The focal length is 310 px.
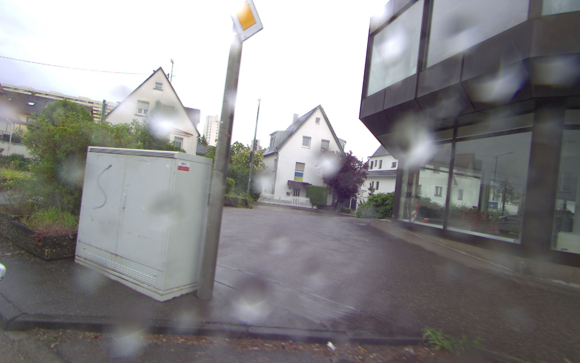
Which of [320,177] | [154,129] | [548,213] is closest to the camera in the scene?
[548,213]

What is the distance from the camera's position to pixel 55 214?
4584mm

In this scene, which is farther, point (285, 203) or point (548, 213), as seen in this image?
point (285, 203)

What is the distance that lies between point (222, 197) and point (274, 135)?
34.1 meters

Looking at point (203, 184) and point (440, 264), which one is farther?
point (440, 264)

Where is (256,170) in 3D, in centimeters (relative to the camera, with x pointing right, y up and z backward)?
(-319, 98, -2929)

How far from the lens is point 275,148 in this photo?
35810mm

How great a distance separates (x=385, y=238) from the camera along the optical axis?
8437 mm

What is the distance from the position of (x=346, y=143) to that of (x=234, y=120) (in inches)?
1356

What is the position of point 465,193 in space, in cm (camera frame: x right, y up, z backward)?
(2519, -160, -4353)

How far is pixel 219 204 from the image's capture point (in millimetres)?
3327

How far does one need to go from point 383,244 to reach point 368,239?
570 mm

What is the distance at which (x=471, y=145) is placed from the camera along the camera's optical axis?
12.2 metres

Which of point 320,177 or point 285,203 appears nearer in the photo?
point 285,203

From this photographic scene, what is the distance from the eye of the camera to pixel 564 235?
6.28m

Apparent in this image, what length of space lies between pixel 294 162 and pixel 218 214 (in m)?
30.7

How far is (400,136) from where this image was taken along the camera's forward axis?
33.3 feet

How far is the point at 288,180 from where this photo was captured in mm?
33742

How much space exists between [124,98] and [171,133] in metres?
5.07

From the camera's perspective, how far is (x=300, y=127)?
3411 centimetres

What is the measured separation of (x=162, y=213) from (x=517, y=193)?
2017cm

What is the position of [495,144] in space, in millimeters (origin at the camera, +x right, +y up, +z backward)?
(7634, 1328, -11337)

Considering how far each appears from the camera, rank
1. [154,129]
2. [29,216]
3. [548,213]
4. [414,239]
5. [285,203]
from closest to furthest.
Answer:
[29,216] < [548,213] < [414,239] < [154,129] < [285,203]
